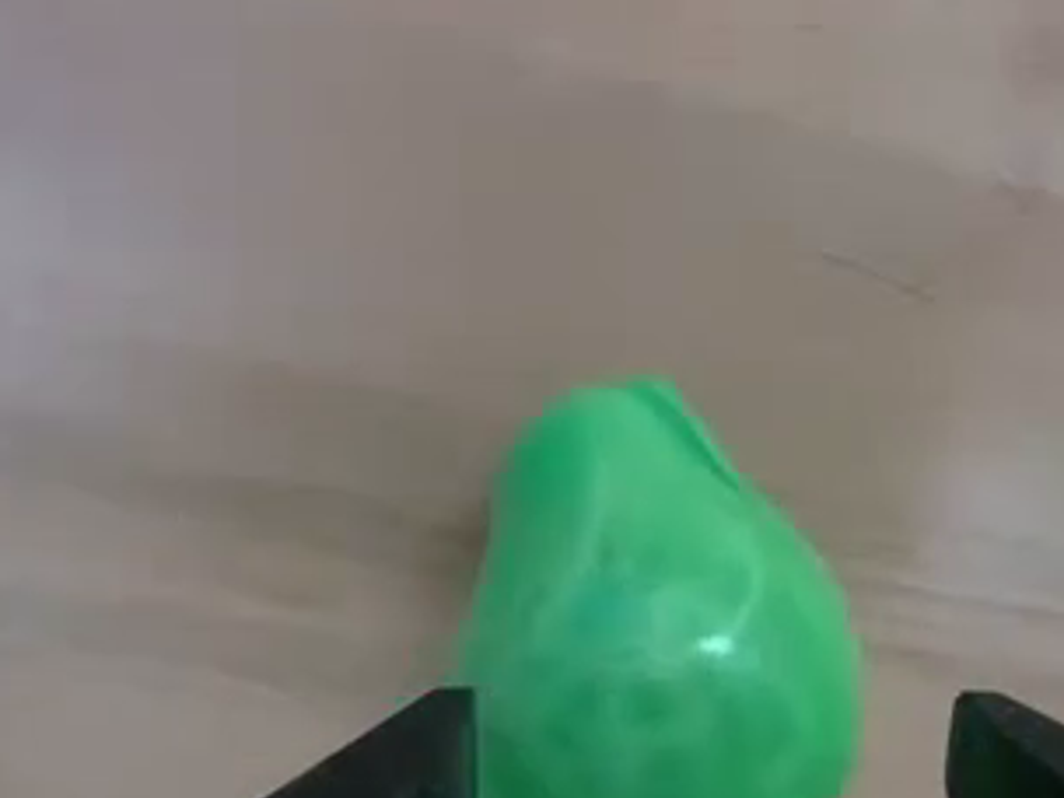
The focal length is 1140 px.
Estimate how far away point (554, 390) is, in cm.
15.6
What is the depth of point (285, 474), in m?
0.156
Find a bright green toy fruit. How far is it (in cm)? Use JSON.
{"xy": [663, 652], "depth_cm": 11.4}
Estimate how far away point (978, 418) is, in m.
0.162
